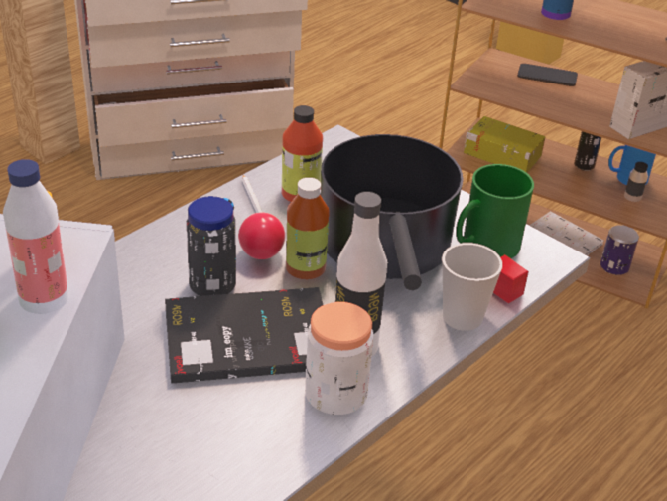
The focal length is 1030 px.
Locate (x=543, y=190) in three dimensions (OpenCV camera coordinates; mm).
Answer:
(515, -148, 2547)

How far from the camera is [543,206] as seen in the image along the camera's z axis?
9.410ft

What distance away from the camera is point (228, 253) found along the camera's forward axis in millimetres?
1355

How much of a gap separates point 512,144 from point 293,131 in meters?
1.192

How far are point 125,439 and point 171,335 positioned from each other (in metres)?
0.167

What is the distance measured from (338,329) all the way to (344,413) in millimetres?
117

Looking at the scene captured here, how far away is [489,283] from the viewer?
1316 millimetres

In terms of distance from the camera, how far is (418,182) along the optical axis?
1.561 metres

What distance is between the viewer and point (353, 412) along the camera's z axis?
4.090 ft

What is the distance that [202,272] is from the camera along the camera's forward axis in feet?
4.468

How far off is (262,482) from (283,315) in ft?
0.869

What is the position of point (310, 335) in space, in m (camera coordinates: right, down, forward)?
(-0.027, 0.099, 1.197)

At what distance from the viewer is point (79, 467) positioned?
1158 millimetres

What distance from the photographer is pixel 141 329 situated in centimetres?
134.1

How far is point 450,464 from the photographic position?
6.978 feet

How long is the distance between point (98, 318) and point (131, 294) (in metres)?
0.205

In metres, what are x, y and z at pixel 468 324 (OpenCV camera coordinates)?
(0.178, 0.097, 1.363)

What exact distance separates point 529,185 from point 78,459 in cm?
72.3
